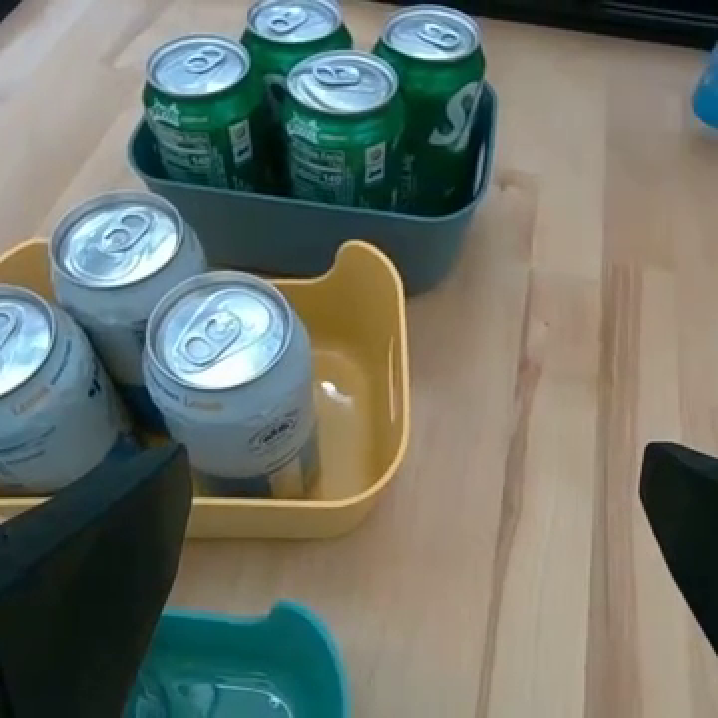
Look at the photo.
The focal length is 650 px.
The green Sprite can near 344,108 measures 5.9 cm across.
